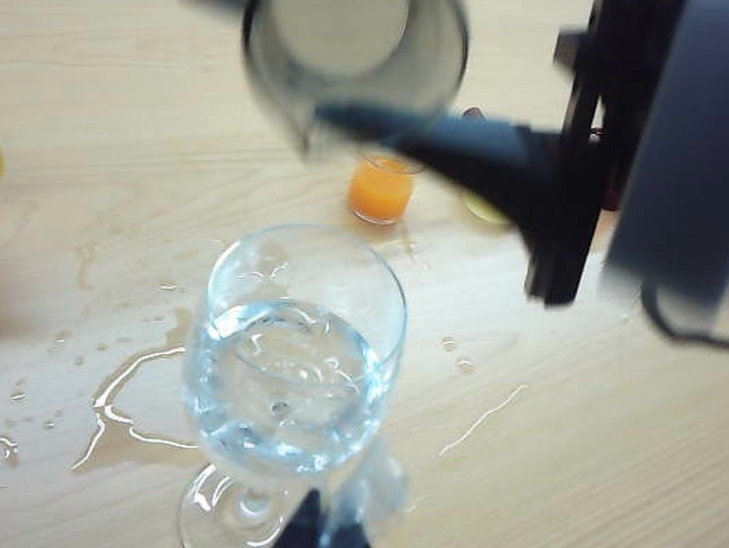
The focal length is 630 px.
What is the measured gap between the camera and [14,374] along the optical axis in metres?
0.372

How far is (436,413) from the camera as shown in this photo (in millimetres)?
417

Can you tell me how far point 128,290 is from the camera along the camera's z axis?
423 mm

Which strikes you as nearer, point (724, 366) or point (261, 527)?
point (261, 527)

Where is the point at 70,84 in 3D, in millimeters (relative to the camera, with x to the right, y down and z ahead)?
(-244, -158, 536)

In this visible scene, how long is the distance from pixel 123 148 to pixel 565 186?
1.347ft

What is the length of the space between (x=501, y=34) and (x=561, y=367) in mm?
479

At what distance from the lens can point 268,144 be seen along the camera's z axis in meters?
0.547

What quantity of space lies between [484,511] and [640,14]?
0.300 m

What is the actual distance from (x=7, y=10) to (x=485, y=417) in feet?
1.789

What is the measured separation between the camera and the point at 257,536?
0.344m

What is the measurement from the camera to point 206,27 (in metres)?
0.635

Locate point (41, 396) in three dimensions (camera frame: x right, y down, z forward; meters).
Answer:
(-0.182, 0.069, 0.367)

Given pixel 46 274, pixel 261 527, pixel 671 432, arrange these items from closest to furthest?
pixel 261 527 → pixel 46 274 → pixel 671 432

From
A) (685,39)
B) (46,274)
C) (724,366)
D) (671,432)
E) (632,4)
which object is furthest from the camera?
(724,366)

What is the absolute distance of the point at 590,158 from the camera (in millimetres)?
192

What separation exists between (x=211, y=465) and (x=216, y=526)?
34 mm

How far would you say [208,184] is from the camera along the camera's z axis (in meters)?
0.500

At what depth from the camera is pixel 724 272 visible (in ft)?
0.349

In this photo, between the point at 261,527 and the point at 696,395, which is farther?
the point at 696,395

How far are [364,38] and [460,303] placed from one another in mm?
319

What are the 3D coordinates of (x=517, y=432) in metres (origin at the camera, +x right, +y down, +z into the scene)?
(0.102, 0.106, 0.421)

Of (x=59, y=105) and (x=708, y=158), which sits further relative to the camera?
(x=59, y=105)
